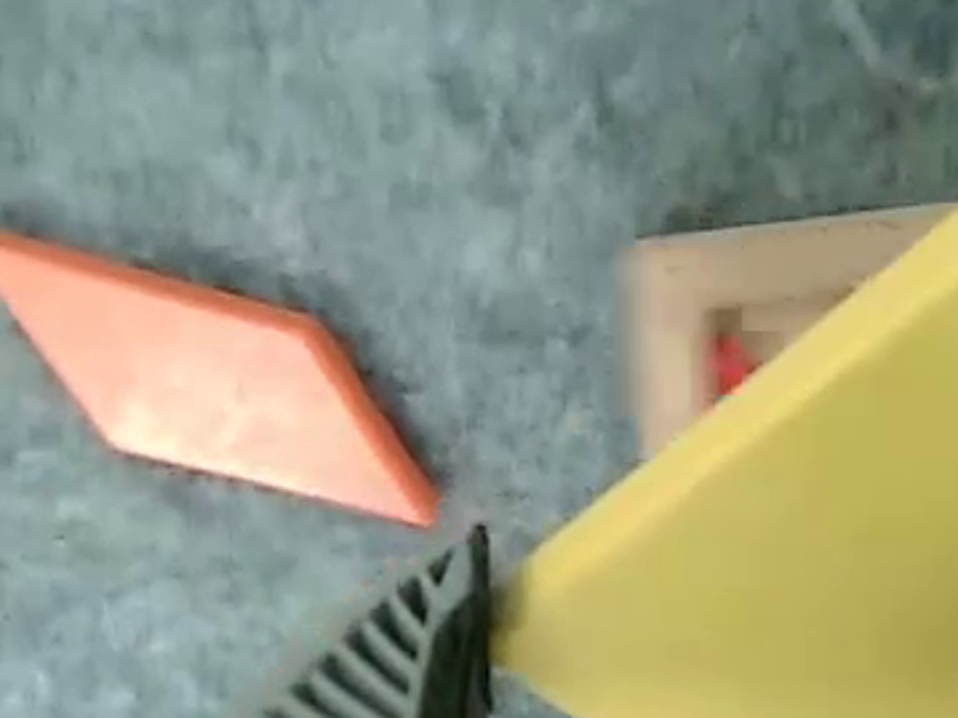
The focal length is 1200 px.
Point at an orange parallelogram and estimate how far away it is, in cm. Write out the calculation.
Pixel: (204, 377)
Edge pixels: (176, 465), (223, 292)
Size in the image = √((223 − 176)² + (465 − 292)²) = 179 px
Real size ≈ 2.7 cm
Depth = focal length × real size ÷ size in the image = 1200 × 2.7 ÷ 179 = 18.1 cm
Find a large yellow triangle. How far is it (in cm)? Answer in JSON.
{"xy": [831, 548], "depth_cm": 10.8}
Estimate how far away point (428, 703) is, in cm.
9.9
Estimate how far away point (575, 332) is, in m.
0.17
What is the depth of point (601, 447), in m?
0.18
